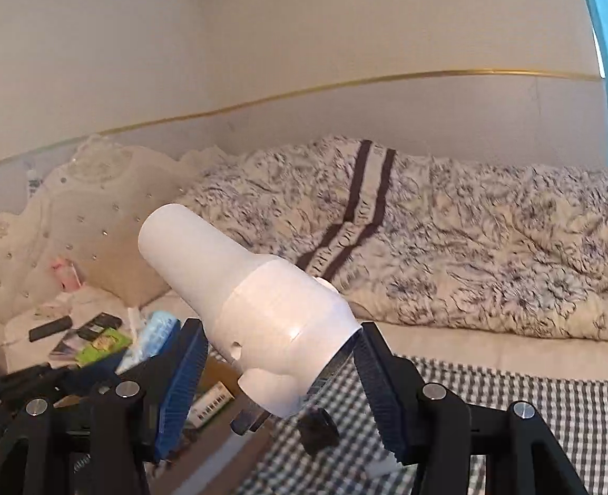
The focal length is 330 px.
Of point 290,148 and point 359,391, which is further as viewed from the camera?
point 290,148

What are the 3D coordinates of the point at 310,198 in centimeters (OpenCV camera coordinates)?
(2.0, -15.9, 105.8)

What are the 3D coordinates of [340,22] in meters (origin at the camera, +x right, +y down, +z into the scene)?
(0.188, -1.032, 1.241)

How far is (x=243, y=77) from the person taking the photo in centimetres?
163.7

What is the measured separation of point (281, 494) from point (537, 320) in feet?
1.783

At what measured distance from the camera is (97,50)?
1.151 m

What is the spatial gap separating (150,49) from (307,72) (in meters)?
0.888

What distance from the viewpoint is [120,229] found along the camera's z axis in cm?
127.1

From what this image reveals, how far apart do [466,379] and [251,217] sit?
0.800m

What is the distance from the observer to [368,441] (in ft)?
1.364

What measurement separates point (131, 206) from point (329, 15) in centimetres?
129.4

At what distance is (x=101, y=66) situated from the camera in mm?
1191

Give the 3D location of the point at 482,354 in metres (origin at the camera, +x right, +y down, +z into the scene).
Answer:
(0.346, 0.203, 0.533)

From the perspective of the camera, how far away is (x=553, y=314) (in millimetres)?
491

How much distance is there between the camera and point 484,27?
92.3 cm

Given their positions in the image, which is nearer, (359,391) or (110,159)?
(359,391)

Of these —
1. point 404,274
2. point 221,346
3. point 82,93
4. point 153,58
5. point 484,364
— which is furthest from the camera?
point 153,58

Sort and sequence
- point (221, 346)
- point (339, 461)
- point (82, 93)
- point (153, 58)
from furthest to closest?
point (153, 58)
point (82, 93)
point (339, 461)
point (221, 346)

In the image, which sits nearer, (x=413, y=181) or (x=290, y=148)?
(x=413, y=181)

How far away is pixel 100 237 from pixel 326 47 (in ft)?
4.387

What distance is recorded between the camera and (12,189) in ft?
2.937

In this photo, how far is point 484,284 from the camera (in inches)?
23.95

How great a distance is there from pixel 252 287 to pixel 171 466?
28.5 centimetres
